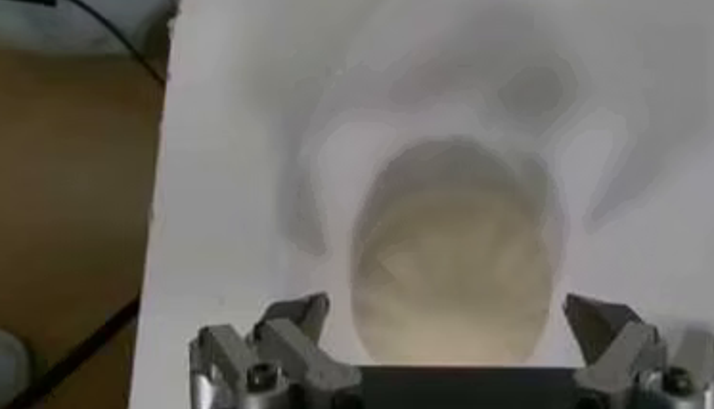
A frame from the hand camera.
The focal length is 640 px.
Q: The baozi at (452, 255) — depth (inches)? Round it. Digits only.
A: 9
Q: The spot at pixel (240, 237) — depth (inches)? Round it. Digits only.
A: 11
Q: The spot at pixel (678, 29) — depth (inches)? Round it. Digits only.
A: 10
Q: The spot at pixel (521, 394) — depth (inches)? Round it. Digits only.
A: 6
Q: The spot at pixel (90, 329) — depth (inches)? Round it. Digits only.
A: 44
